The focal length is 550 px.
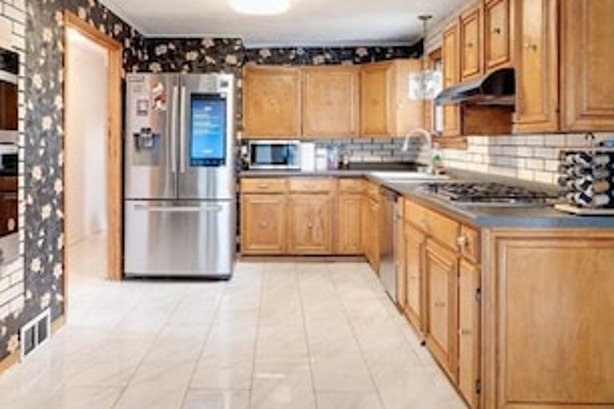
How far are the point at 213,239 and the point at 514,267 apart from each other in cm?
296

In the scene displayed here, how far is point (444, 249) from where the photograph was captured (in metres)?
2.86

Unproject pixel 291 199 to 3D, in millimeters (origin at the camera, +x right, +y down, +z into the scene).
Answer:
(-170, -75, 5539)

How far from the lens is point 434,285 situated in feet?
10.0

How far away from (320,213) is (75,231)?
119 inches

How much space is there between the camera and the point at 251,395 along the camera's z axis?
2.73 meters

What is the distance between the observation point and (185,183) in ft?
15.5

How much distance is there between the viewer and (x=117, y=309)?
4.02 m

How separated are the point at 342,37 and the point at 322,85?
21.1 inches

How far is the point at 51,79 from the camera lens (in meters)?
3.30

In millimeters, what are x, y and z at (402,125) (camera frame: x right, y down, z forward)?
(929, -812, 5511)

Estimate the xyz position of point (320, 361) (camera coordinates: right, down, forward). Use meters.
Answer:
(0.06, 0.84, 3.17)

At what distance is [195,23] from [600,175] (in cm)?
364

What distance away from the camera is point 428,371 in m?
3.06

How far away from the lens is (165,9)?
4294 mm

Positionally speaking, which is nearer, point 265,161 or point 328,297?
point 328,297

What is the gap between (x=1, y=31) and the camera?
2.63 m

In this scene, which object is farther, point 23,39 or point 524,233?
point 23,39

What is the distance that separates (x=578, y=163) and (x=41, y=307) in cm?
301

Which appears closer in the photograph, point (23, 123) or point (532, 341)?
point (532, 341)

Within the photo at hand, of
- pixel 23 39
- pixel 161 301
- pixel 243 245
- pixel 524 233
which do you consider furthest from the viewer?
pixel 243 245

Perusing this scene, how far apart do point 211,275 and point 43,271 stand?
1.73 meters

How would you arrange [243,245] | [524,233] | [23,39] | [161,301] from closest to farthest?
[524,233]
[23,39]
[161,301]
[243,245]
